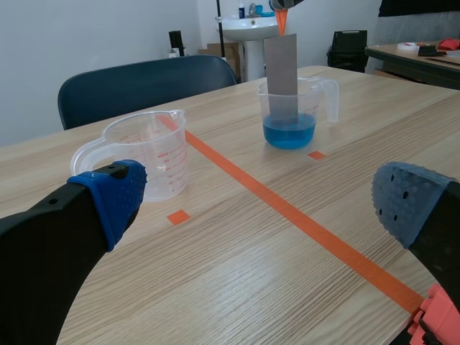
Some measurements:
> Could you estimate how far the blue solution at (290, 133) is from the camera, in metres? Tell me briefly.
The blue solution at (290, 133) sits 0.404m from the camera.
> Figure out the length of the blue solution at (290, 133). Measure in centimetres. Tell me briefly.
Lengthwise, the blue solution at (290, 133) comes in at around 7.4cm.
